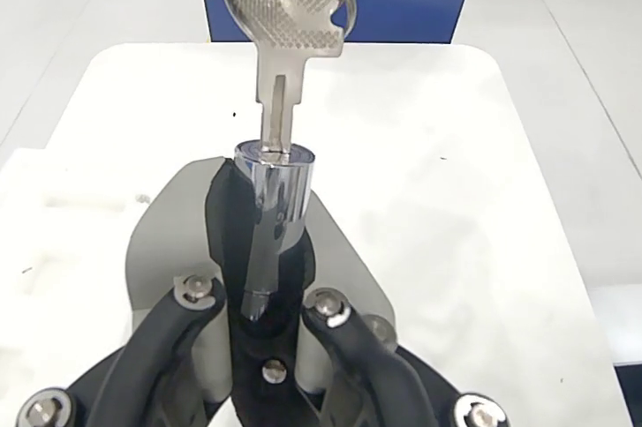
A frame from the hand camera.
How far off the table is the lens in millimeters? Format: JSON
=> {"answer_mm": 375}
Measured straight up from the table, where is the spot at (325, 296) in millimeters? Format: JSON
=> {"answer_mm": 289}
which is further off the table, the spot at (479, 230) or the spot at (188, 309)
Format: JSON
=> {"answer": "spot at (188, 309)"}
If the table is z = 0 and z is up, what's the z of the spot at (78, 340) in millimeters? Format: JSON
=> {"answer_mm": 32}
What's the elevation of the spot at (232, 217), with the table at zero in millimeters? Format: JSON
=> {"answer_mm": 284}
